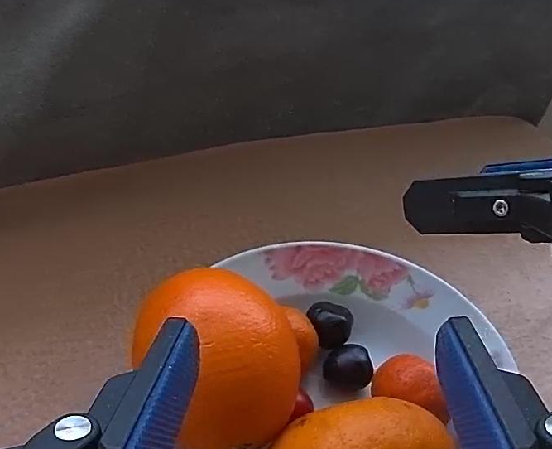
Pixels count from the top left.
(1) Find the distance between the spot at 458,197 and the camera.
A: 82 mm
B: 45 mm
C: 149 mm
Solution: C: 149 mm
(2) Which of these two is further from the camera: the spot at 323,398, the spot at 21,176?
A: the spot at 323,398
B: the spot at 21,176
Solution: B: the spot at 21,176
(3) Is the spot at 396,138 farther from the camera than the spot at 117,417, or is it the other way around?
A: the spot at 117,417
B: the spot at 396,138
Solution: B: the spot at 396,138
(4) The spot at 422,339 — depth?
A: 662 mm
B: 1071 mm
C: 253 mm
D: 410 mm
Solution: C: 253 mm
(5) Depth of the spot at 64,245 from the viewer?
A: 601 mm
B: 286 mm
Solution: B: 286 mm
(6) Work out how far the spot at 422,339 is from the spot at 64,245.
A: 209 mm
B: 130 mm
C: 337 mm
D: 81 mm
Solution: A: 209 mm
(7) Straight-line distance, the spot at 458,197 to the spot at 396,138?
A: 263 mm
B: 106 mm
C: 414 mm
D: 167 mm
Solution: A: 263 mm
